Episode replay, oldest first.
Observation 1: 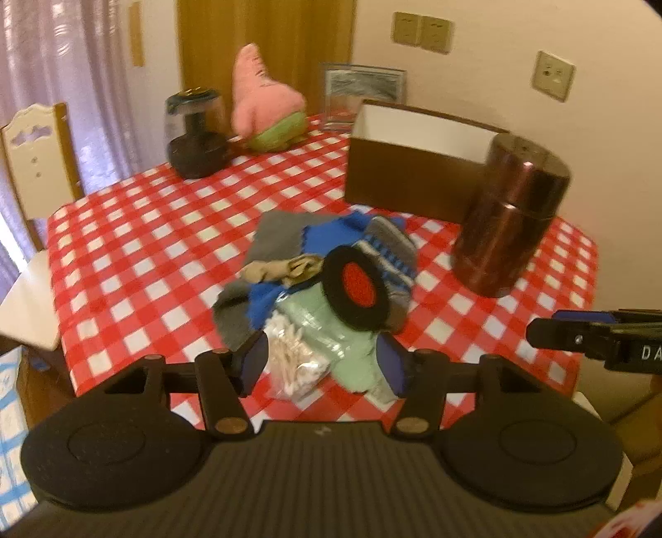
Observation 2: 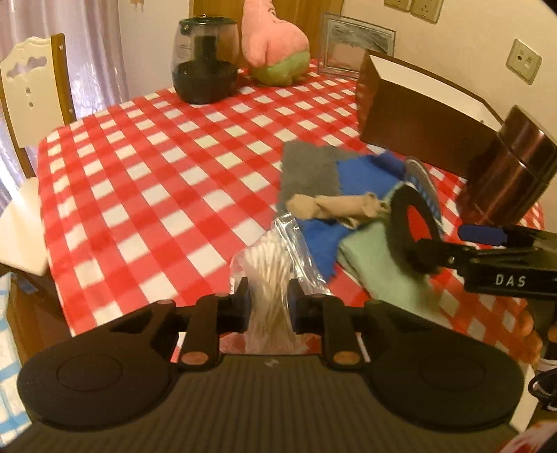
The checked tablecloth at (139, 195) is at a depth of 11in.
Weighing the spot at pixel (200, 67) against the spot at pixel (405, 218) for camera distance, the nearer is the spot at pixel (405, 218).
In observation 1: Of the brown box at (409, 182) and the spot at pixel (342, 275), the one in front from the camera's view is the spot at pixel (342, 275).
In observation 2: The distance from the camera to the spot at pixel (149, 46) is 26in.
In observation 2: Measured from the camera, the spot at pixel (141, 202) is 11in away.
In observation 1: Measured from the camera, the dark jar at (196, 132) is 20in away.
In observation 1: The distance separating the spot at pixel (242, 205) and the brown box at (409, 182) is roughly 11in.
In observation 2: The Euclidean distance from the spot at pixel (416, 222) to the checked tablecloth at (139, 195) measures 12in.
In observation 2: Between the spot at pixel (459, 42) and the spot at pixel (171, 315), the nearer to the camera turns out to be the spot at pixel (171, 315).
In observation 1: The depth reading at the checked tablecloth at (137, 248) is 16in.
